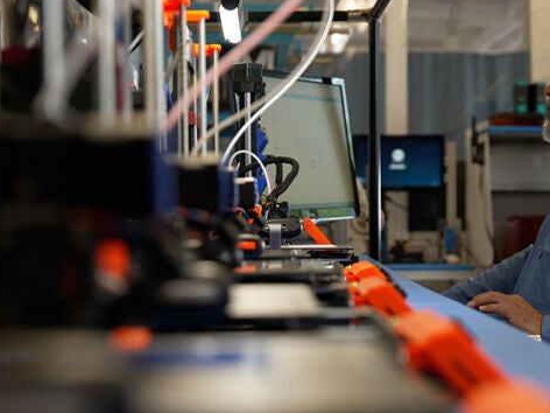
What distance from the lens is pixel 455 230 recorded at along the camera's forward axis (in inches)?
187

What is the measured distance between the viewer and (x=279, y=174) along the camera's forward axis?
2444mm

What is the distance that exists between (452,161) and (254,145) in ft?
8.87

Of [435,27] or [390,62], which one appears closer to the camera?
[390,62]

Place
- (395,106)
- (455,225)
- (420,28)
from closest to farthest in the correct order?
1. (455,225)
2. (395,106)
3. (420,28)

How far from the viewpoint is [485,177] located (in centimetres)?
455

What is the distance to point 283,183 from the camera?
2278 mm

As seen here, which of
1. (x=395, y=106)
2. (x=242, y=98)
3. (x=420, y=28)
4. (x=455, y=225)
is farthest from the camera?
(x=420, y=28)

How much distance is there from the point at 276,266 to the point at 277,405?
0.75m

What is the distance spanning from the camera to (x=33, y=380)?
0.43 metres

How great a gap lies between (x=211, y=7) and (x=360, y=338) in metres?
2.65

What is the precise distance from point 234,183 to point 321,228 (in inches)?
76.7

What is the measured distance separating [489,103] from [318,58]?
175cm

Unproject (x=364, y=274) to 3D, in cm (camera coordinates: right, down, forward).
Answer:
(12, 9, 109)

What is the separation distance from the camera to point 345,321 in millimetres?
749

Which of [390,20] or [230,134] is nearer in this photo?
[230,134]

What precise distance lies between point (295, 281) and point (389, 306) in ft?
0.50

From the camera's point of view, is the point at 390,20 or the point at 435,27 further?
the point at 435,27

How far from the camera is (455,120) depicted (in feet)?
22.9

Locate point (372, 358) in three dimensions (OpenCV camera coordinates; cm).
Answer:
(6, 9, 51)

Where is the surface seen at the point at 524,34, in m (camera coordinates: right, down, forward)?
(2.16, -1.49, 7.01)

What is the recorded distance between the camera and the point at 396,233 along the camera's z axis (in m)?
4.77

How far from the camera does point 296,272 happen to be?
3.48 feet
